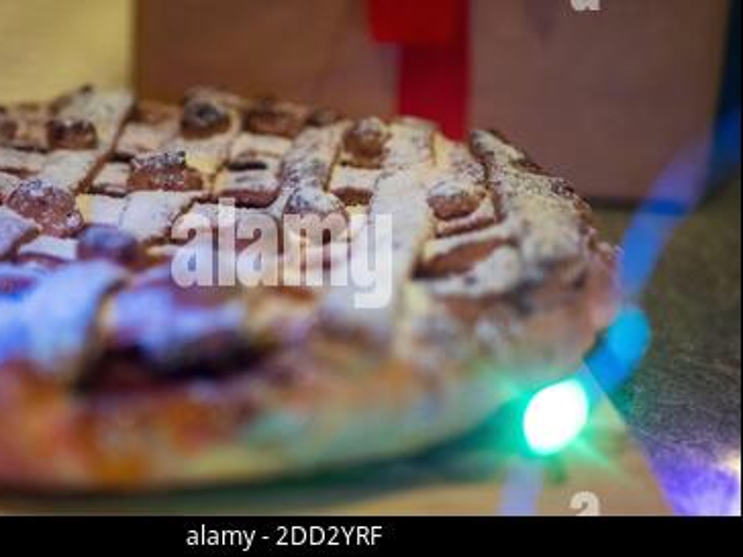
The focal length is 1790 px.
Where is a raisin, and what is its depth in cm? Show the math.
Pixel: (162, 172)
Edge pixels: (129, 170), (199, 176)
Apparent size = √((199 - 129)² + (176 - 170)²) = 70 px
Real size ≈ 2.1 cm
Distance = focal length × real size / apparent size = 1790 × 2.1 / 70 = 53.7 cm
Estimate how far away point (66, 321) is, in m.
0.418
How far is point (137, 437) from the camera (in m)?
0.416
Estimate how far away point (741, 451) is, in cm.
45.8
